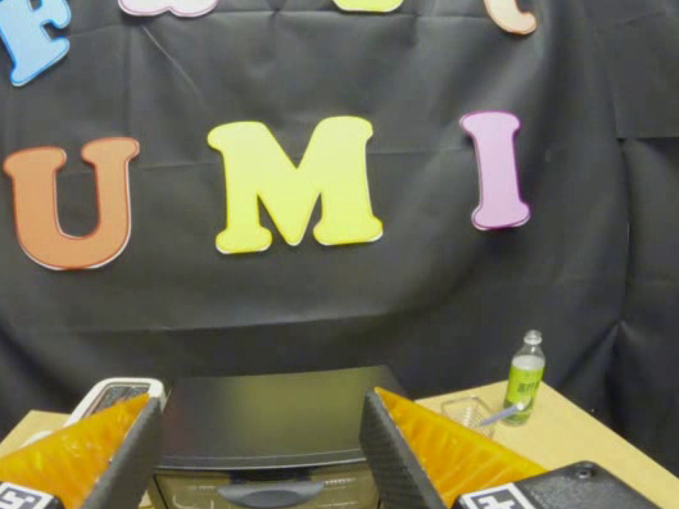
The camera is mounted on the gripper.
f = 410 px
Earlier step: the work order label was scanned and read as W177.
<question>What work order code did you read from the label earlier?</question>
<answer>The work order code was W177.</answer>
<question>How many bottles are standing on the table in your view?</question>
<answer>There is one bottle on the table.</answer>
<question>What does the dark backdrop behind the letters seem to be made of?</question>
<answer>It seems to be made of fabric.</answer>
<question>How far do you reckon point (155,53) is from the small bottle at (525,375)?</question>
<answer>Around 1.022 metres</answer>
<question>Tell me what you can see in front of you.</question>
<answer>I see a black toaster-oven-like appliance on a light wooden table with a green-labelled bottle and a clear container to its right, colourful letters on a black backdrop behind, and my two orange-padded gripper fingers in the foreground.</answer>
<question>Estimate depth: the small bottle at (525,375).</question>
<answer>Around 0.638 metres</answer>
